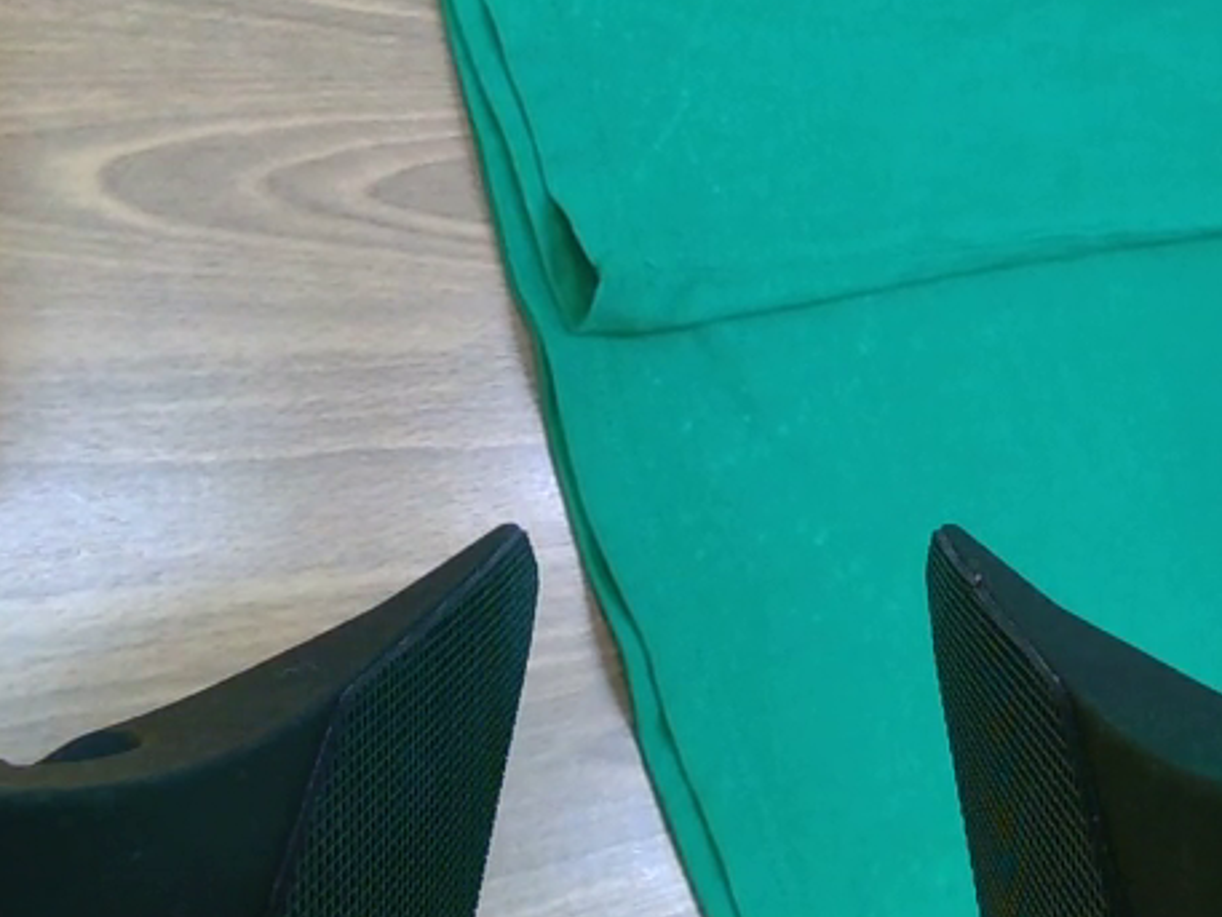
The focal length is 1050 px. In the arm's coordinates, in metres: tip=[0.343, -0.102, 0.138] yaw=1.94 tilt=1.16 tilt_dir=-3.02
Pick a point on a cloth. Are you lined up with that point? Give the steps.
Cloth: pixel (1103, 244)
Going straight down, the gripper lands at: (491, 583)
Error right in the picture ~ 0.220 m
Error up in the picture ~ 0.128 m
Picture right, in the arm's axes = (cos(yaw), sin(yaw)) = (cos(1.94), sin(1.94)) = (-0.361, 0.933)
Picture up, in the arm's axes = (-sin(yaw), cos(yaw)) = (-0.933, -0.361)
Move = error right * picture right + error up * picture up = 0.220 * (-0.361, 0.933) + 0.128 * (-0.933, -0.361) = (-0.199, 0.159) m
Goal = tip + move = (0.343, -0.102) + (-0.199, 0.159) = (0.144, 0.057) m
Length of the move = sqrt((-0.199)**2 + 0.159**2) = 0.255 m
Lined up (within 0.02 m)? 0.255 >= 0.02, so no
